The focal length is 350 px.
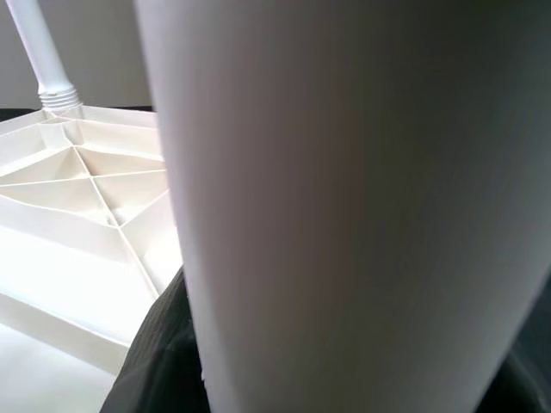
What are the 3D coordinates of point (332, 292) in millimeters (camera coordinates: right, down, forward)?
(9, 15, 58)

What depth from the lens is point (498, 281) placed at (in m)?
0.06

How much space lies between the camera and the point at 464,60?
4.3 centimetres

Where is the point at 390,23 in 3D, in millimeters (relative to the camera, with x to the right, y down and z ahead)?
(14, -22, 42)

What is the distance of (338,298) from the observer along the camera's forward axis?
0.06 meters

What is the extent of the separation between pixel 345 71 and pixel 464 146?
0.063 ft

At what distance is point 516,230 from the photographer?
0.177 feet

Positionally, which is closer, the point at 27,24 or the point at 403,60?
the point at 403,60

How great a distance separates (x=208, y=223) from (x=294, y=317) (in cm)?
2.3

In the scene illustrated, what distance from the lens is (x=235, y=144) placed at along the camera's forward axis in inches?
2.13

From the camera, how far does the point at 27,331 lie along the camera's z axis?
0.613 feet

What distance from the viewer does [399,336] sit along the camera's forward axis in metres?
0.06

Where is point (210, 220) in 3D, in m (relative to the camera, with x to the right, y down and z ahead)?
(-0.013, 0.003, 0.063)

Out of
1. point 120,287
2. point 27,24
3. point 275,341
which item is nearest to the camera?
point 275,341

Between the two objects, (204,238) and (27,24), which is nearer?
(204,238)

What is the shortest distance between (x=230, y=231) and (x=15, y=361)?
180mm

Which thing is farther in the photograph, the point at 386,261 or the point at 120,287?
the point at 120,287

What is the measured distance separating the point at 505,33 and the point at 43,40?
0.55 m

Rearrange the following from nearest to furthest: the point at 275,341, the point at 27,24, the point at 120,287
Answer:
the point at 275,341 < the point at 120,287 < the point at 27,24

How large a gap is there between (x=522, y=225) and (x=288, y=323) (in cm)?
4.1

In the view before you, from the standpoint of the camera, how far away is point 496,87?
4.5 centimetres

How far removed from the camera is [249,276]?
0.202 ft

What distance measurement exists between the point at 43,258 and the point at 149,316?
21.9 cm
